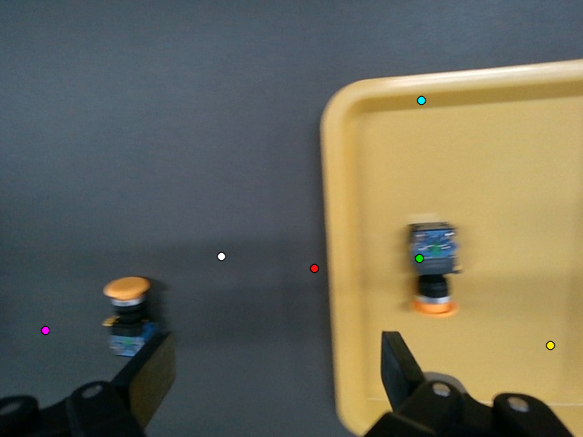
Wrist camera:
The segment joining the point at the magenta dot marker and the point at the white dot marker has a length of 238 mm.
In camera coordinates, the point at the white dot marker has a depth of 353 mm.
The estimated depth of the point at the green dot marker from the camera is 291 mm.
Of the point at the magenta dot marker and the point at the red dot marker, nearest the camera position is the point at the red dot marker.
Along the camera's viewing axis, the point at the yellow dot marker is 327 mm out.
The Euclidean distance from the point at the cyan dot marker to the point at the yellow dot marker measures 258 mm.
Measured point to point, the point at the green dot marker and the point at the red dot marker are 99 mm apart.
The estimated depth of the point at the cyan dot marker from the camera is 281 mm.
